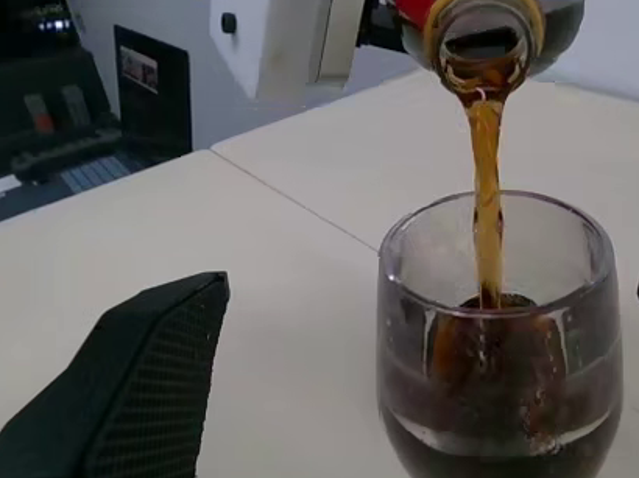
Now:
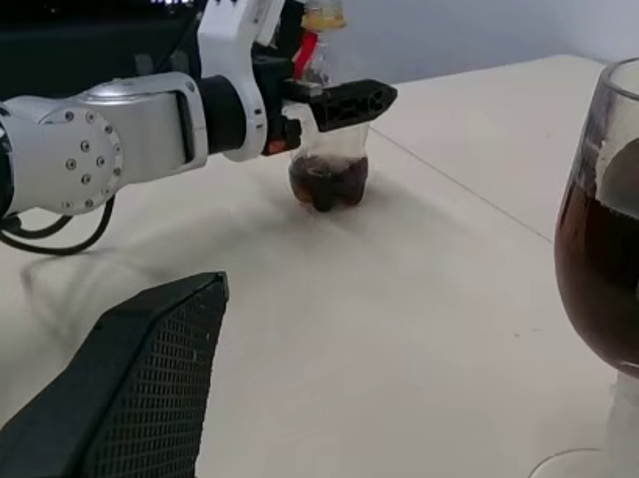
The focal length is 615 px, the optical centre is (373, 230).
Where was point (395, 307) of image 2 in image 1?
[293, 377]
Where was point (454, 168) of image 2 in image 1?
[346, 206]
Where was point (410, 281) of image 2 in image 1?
[307, 343]
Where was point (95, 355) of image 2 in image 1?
on the gripper
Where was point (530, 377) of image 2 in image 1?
hidden
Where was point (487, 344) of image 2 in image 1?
hidden
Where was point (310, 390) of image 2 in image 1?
out of view
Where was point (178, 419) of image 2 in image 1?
on the gripper
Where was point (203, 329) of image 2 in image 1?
on the gripper
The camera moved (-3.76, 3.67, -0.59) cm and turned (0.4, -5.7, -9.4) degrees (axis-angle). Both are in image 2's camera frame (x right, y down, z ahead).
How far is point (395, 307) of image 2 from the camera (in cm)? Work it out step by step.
Same point in image 1: (293, 377)
Lens distortion: small
Corrected for the turn = (293, 377) rotated by (-0.4, 5.7, 9.4) degrees = (331, 370)
Parallax in x = 331 − 395 = -64 px
Pixels from centre = 331 − 373 = -42 px
Depth = (focal length × move right − pixels from centre × move ahead) ÷ parallax = (615 × (-3.76) − (-42) × (-0.59)) ÷ (-64) = (-2312.4 − 24.78) ÷ (-64) = -2337.18 ÷ (-64) = 36.5 cm
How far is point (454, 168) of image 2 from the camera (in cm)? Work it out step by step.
Same point in image 1: (346, 206)
Lens distortion: small
Corrected for the turn = (346, 206) rotated by (-0.4, 5.7, 9.4) degrees = (411, 211)
Parallax in x = 411 − 454 = -43 px
Pixels from centre = 411 − 373 = 38 px
Depth = (focal length × move right − pixels from centre × move ahead) ÷ parallax = (615 × (-3.76) − 38 × (-0.59)) ÷ (-43) = (-2312.4 − (-22.42)) ÷ (-43) = -2289.98 ÷ (-43) = 53.3 cm
